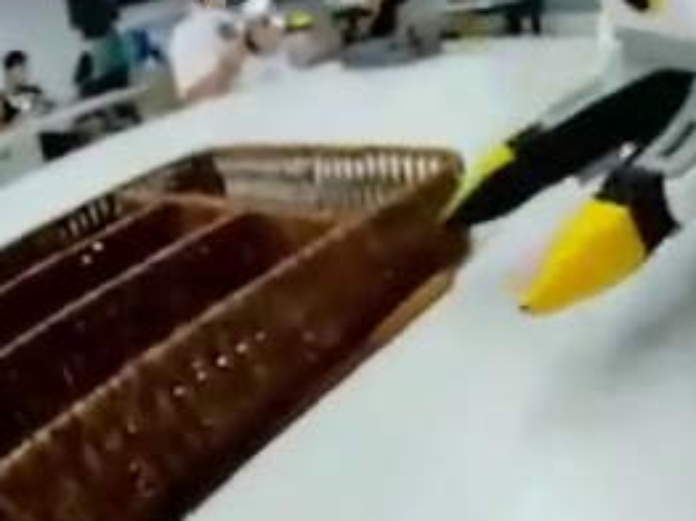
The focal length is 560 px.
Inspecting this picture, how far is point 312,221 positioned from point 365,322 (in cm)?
5.8

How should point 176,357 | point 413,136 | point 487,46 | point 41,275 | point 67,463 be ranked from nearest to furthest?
point 67,463
point 176,357
point 41,275
point 413,136
point 487,46

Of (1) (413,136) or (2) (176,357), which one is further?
(1) (413,136)

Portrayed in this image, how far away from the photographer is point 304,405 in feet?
0.718

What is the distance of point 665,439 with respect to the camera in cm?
16.5

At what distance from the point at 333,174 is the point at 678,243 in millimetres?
228

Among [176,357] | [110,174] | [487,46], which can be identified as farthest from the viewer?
[487,46]

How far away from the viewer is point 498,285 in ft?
0.917

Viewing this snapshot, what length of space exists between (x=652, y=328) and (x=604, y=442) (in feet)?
0.256

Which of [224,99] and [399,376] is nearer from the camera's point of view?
[399,376]

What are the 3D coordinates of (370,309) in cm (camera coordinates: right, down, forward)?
(1.0, 2.2, 25.2)

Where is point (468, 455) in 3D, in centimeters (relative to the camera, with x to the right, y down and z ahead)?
(4.1, 6.6, 17.9)

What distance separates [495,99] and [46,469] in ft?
2.313

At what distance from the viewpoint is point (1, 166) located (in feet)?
7.187

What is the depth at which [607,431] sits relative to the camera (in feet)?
0.575

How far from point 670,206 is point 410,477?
0.445 ft

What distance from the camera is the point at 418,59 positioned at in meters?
1.303

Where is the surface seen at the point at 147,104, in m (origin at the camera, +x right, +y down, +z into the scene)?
(-1.151, -0.913, 3.022)

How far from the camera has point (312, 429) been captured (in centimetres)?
20.6

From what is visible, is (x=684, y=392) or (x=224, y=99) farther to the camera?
(x=224, y=99)

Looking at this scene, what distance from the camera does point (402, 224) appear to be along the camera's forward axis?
26.5 centimetres

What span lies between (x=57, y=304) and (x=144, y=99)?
302.9 cm

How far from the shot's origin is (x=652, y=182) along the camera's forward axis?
0.185m
